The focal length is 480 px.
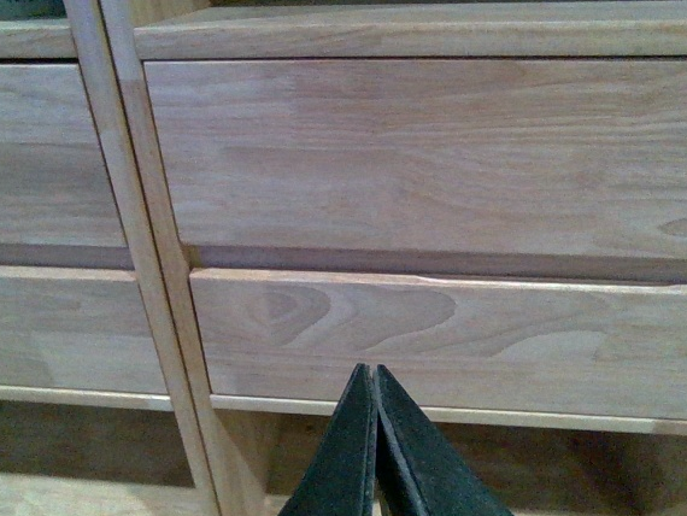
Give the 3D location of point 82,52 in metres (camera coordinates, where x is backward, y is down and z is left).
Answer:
(-0.297, -0.129, 0.163)

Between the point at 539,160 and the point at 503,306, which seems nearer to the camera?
the point at 539,160

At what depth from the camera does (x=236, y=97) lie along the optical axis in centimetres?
30.7

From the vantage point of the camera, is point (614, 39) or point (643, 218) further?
point (643, 218)

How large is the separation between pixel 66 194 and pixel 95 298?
9.8 centimetres

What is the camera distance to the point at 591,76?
0.289 meters

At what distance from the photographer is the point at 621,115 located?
299 mm

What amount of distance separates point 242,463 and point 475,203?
1.539ft

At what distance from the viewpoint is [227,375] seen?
0.447m

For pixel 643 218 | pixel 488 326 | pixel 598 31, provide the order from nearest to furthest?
pixel 598 31 → pixel 643 218 → pixel 488 326

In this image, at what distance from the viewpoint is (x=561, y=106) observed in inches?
11.76

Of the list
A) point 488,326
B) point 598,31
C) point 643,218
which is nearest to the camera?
point 598,31

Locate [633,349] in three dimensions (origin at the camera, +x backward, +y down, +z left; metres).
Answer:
(-0.395, 0.075, -0.237)

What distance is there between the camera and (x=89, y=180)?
0.347 meters

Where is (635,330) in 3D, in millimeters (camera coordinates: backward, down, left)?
(-385, 58, -233)

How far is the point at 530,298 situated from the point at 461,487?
0.337 meters

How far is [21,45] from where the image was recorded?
0.988 feet

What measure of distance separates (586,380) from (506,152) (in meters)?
0.227

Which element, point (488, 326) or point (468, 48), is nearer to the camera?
point (468, 48)

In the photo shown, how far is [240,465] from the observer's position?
60.0cm

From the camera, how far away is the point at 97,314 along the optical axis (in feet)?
1.366

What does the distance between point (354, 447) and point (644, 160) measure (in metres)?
0.321

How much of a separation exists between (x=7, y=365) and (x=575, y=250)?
52.9cm
